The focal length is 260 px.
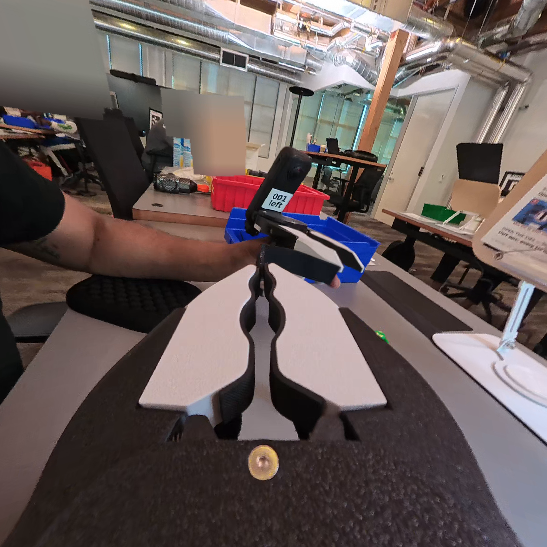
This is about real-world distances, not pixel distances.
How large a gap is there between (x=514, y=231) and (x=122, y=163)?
1285 millimetres

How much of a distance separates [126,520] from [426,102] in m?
6.50

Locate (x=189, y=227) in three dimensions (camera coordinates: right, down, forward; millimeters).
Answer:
(-249, -132, 743)

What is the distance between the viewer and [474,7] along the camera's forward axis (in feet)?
11.65

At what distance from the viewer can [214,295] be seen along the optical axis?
0.10 meters

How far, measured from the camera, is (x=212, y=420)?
0.07 metres

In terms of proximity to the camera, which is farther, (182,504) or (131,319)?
(131,319)

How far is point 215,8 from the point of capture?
13.656 feet

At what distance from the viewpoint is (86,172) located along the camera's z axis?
12.501 ft

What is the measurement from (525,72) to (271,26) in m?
3.88

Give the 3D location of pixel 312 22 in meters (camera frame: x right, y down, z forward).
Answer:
(0.631, -4.137, 4.437)

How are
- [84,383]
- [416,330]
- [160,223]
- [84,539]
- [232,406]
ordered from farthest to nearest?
[160,223]
[416,330]
[84,383]
[232,406]
[84,539]

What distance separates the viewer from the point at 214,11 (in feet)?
13.76

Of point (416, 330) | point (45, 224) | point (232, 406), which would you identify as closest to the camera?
point (232, 406)

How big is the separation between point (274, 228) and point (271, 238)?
37mm

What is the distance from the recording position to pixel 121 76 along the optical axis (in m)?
4.77

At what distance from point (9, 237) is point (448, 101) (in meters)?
6.07

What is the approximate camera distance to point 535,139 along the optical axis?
12.754 feet

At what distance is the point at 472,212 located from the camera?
1899 millimetres

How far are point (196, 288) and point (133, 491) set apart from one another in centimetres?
38.4

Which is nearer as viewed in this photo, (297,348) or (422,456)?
(422,456)

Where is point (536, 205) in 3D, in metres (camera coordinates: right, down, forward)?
(0.362, -0.092, 0.374)

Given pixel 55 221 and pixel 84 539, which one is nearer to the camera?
pixel 84 539
